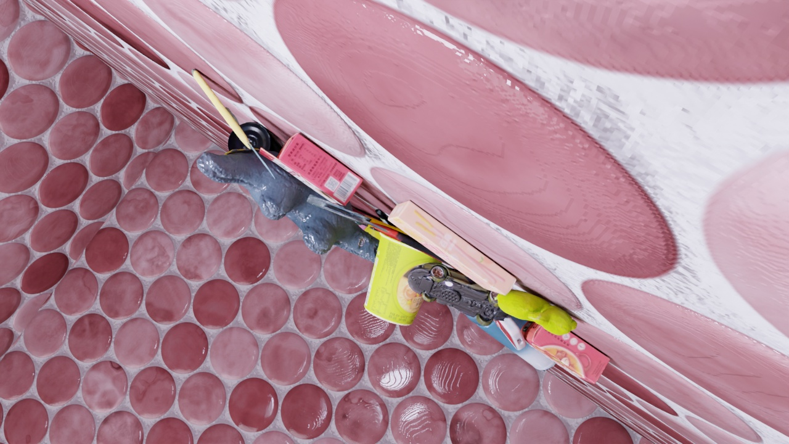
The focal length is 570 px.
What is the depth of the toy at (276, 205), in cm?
86.3
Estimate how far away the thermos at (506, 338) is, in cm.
100.1
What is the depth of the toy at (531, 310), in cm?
65.9
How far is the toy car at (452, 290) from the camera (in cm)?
79.9
